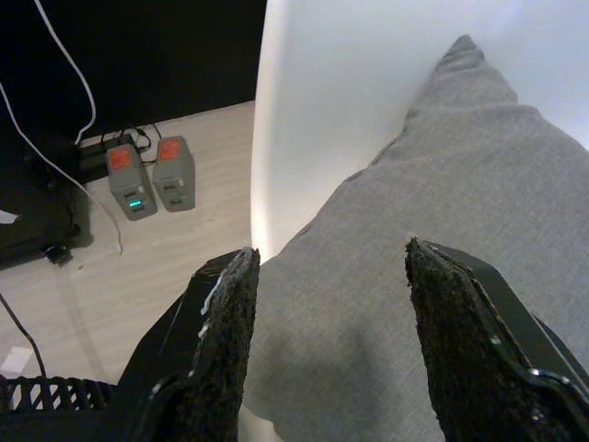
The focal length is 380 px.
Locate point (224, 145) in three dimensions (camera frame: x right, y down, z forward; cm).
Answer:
(-20.0, -21.0, 102.4)

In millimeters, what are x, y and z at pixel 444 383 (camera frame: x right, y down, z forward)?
(33, 37, 84)

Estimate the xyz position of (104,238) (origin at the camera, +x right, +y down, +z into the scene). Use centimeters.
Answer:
(-45.9, 4.0, 88.5)

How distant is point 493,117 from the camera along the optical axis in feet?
1.03

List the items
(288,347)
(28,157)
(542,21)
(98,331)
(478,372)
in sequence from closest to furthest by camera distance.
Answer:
(478,372)
(288,347)
(542,21)
(28,157)
(98,331)

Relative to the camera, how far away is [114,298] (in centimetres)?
81.8

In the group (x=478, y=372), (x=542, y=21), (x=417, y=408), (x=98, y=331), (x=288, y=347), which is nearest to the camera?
(x=478, y=372)

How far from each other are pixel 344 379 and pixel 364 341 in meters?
0.03

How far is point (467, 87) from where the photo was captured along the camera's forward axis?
13.27 inches

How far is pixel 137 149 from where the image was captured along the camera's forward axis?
0.98 m

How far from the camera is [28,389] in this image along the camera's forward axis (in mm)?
234

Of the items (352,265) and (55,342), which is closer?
(352,265)

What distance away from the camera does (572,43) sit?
0.35 meters

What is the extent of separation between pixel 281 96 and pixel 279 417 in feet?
0.82

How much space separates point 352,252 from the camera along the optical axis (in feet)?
0.85

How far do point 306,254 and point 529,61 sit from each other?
0.986ft

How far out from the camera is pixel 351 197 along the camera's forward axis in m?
0.30

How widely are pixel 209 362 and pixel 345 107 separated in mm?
326

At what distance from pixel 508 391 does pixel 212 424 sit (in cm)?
5.2

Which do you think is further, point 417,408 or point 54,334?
point 54,334

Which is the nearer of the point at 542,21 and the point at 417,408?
the point at 417,408

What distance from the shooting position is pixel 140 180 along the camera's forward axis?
863mm

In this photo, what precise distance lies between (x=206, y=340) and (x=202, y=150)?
1000mm
